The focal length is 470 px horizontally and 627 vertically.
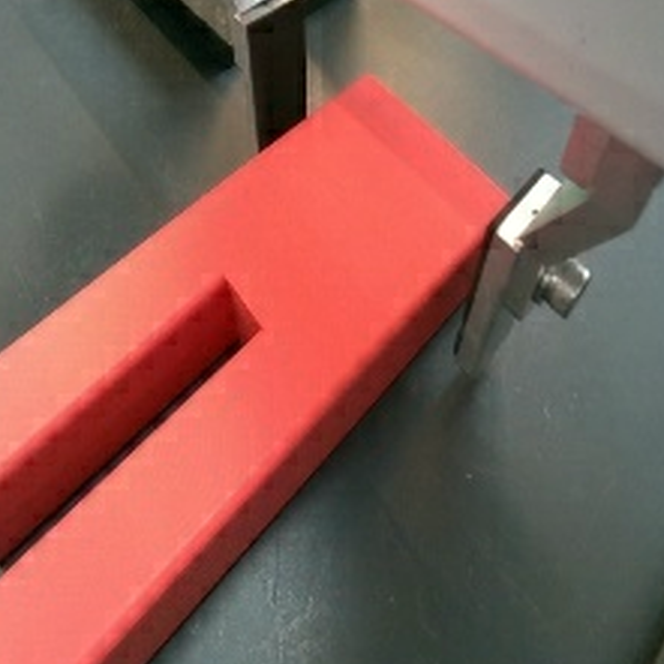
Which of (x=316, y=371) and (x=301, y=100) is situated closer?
(x=316, y=371)

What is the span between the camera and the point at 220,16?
205 millimetres

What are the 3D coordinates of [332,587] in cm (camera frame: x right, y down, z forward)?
(0.0, 4.8, 11.7)

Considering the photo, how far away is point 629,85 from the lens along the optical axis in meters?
0.07

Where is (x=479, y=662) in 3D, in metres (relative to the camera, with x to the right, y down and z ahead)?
(0.035, 0.058, 0.110)

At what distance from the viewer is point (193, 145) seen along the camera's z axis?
181 millimetres

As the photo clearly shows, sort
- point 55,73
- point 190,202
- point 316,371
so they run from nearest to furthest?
point 316,371, point 190,202, point 55,73

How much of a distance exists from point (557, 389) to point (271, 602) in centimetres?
9.3

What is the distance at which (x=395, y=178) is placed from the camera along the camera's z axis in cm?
14.1

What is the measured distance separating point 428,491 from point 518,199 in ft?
0.22

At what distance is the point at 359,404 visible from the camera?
0.13m

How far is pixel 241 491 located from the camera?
0.336 ft

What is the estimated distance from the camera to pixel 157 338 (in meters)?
0.12

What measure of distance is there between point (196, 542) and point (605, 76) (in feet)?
0.32

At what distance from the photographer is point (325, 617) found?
0.11 metres

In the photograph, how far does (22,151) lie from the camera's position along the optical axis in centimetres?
17.9

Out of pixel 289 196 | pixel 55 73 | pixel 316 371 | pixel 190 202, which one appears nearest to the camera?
pixel 316 371

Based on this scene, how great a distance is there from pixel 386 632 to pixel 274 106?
0.16m

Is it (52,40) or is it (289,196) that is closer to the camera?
(289,196)

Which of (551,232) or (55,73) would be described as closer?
(551,232)

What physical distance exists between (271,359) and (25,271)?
0.10 meters

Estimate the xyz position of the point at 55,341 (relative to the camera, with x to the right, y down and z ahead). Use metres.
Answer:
(-0.069, 0.002, 0.117)

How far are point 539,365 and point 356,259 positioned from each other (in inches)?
2.48
